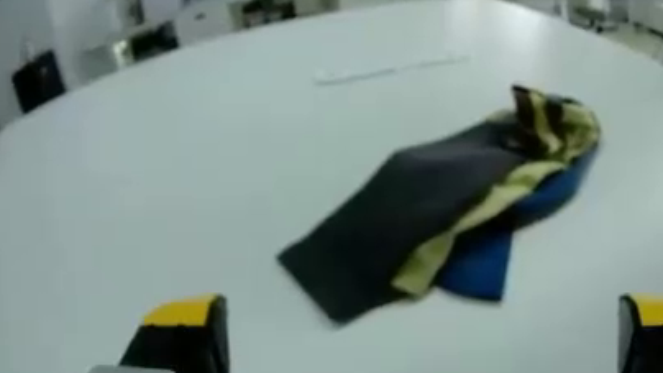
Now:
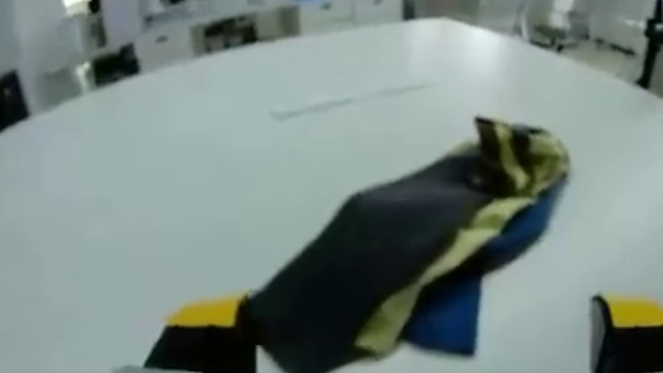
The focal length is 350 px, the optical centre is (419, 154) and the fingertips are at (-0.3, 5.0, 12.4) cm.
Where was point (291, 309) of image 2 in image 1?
[331, 254]
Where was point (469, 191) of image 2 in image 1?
[504, 152]
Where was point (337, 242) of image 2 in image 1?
[377, 194]
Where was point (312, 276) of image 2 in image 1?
[352, 225]
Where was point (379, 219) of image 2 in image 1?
[418, 174]
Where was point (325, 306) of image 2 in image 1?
[364, 250]
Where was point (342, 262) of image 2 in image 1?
[380, 212]
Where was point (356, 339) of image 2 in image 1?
[393, 279]
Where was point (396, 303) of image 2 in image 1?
[432, 246]
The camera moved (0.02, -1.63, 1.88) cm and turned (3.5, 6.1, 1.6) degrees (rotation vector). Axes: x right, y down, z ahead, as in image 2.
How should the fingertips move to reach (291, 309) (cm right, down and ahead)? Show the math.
In image 1: (331, 254)
Lens distortion: too large to triangulate
Depth ≈ 21.4 cm
Right of the camera ≈ -8.9 cm
Down from the camera ≈ 10.8 cm
Offset = (right, down, depth) - fingertips = (-8.9, 10.8, 21.4) - (-0.3, 5.0, 12.4) = (-8.6, 5.8, 9.0) cm
Between the fingers? no
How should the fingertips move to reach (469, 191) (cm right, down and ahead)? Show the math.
In image 1: (504, 152)
Lens distortion: small
Corrected for the turn = (504, 152) rotated by (-3.5, -6.1, -1.6) degrees = (466, 171)
Disparity in y = 171 - 191 = -20 px
Pixels from centre = 171 - 154 = 17 px
Depth = (focal length · move down - pixels from centre · move ahead) / disparity = (350 · (-1.63) - 17 · 1.88) / (-20) = (-570.5 - 31.96) / (-20) = -602.46 / (-20) = 30.1 cm
Right of the camera = (x - centre x) · depth / focal length = (469 - 419) · 30.1 / 350 = 4.3 cm
Down from the camera = (y - centre y) · depth / focal length = (191 - 154) · 30.1 / 350 = 3.2 cm
Offset = (right, down, depth) - fingertips = (4.3, 3.2, 30.1) - (-0.3, 5.0, 12.4) = (4.6, -1.8, 17.7) cm
Between the fingers? no
